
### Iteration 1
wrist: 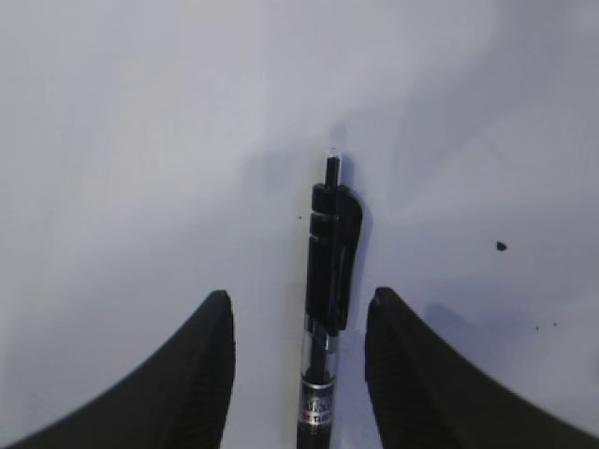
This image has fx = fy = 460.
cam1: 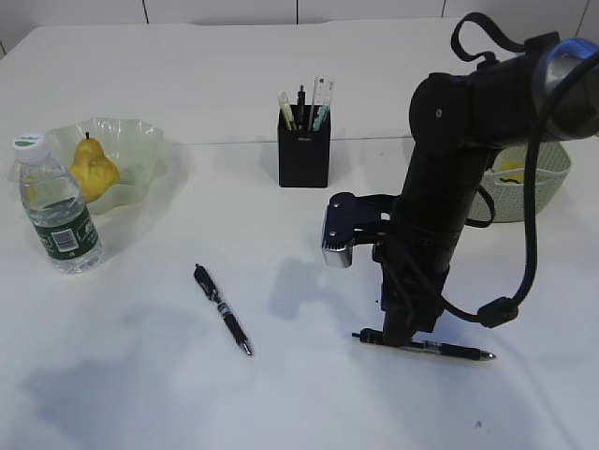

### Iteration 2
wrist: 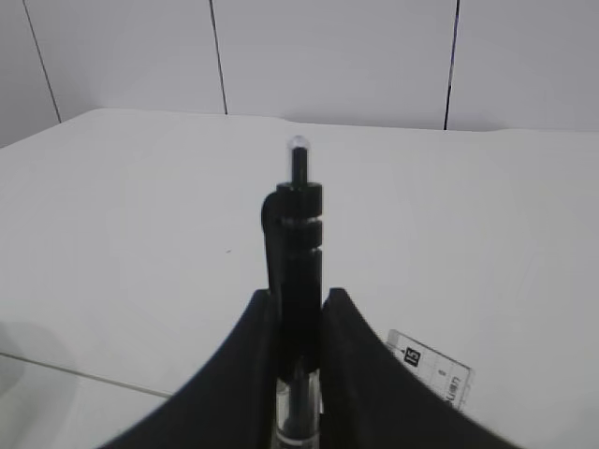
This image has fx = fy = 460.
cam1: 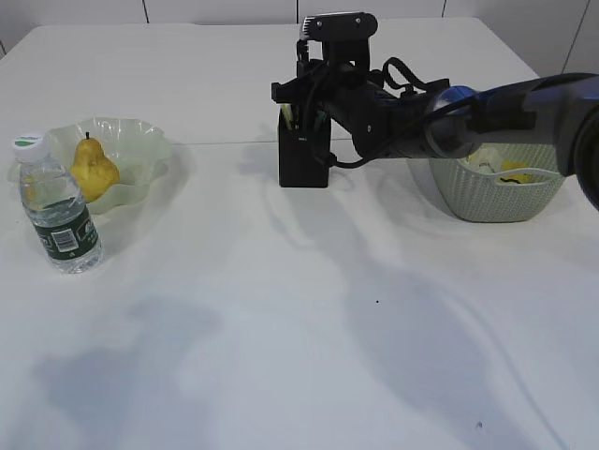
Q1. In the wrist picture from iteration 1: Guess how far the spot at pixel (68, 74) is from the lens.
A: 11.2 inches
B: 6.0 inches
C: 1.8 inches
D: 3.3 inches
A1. B

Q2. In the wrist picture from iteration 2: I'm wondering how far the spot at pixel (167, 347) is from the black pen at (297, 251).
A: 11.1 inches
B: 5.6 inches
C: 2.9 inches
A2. A

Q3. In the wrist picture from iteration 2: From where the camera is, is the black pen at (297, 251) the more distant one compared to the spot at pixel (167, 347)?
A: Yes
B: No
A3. B

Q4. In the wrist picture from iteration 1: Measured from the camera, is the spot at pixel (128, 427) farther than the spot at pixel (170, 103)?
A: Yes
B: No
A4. B

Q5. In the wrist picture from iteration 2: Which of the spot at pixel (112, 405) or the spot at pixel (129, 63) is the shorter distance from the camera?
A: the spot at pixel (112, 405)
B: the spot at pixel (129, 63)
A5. A

